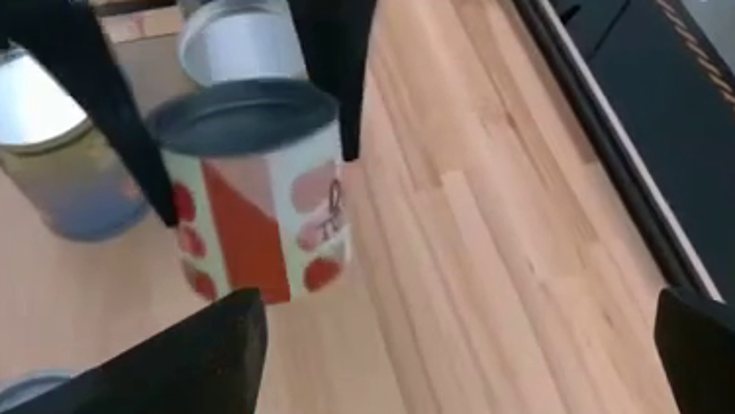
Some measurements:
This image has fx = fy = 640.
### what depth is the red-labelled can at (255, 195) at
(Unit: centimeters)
I'd say 19.8 cm.

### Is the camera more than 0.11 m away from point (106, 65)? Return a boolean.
true

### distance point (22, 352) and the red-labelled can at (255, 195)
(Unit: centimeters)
About 38.3 cm, straight-line.

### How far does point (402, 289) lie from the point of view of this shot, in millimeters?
About 525 mm from the camera.

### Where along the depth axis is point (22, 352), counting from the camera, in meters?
That's 0.490 m.

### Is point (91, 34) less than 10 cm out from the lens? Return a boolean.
false

